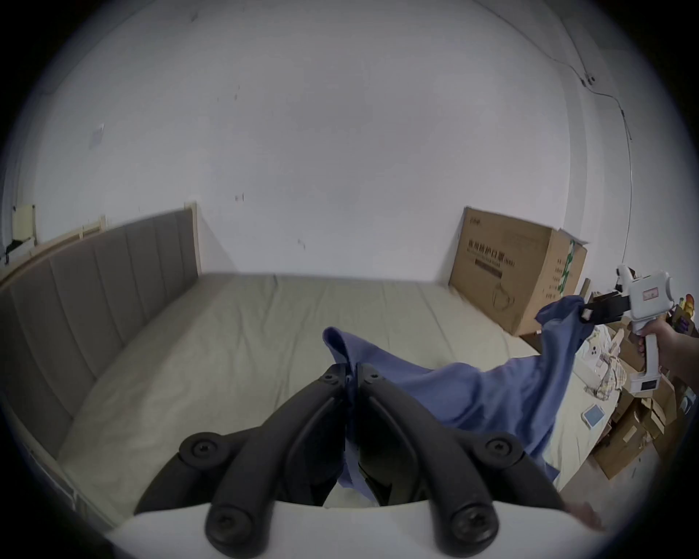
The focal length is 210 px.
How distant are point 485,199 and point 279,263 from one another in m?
1.32

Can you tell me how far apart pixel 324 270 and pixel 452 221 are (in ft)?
2.65

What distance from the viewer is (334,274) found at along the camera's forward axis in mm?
1123

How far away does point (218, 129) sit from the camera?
71.9 centimetres

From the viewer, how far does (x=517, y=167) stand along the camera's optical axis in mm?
1015

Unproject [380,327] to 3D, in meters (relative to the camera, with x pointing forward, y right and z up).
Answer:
(0.711, 0.108, -0.166)

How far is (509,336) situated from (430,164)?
94.8 centimetres

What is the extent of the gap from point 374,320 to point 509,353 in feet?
1.80

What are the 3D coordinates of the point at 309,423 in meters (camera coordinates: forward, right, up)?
(0.061, -0.014, -0.051)

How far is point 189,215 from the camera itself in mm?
796

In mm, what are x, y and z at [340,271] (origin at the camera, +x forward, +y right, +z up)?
(1122, -49, 48)

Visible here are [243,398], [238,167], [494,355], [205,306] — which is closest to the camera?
[243,398]

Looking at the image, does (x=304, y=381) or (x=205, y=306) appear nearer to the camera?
(x=304, y=381)

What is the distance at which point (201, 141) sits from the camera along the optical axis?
721 millimetres

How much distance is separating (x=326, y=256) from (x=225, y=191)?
2.079 feet

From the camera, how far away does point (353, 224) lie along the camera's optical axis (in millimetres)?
1037

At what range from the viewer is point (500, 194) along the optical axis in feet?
3.56

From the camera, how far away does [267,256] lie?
102.6 cm

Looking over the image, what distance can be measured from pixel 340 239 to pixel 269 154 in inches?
22.18

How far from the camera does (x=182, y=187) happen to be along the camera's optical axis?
2.598 feet

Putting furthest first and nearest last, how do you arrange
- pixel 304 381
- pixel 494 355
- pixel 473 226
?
pixel 473 226, pixel 494 355, pixel 304 381

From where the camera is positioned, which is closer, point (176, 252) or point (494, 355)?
point (494, 355)

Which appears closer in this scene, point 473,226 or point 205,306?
point 205,306
